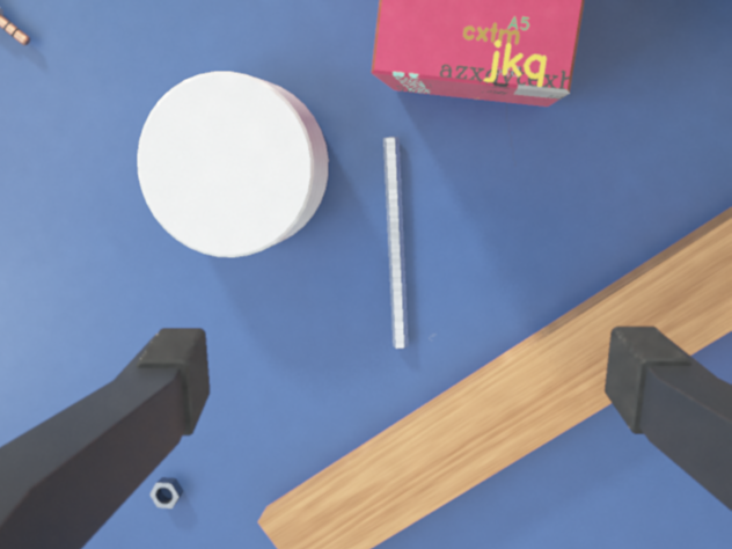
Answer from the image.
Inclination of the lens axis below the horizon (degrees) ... 77
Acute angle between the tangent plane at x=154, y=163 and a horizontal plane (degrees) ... 0
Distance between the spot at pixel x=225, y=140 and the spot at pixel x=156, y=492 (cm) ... 13.4
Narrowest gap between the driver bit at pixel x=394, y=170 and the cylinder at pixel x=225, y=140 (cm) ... 1.9
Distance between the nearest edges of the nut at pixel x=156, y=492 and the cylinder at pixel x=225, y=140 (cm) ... 9.1
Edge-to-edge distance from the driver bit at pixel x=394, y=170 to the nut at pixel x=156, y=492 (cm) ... 9.7
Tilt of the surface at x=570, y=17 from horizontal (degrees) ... 0
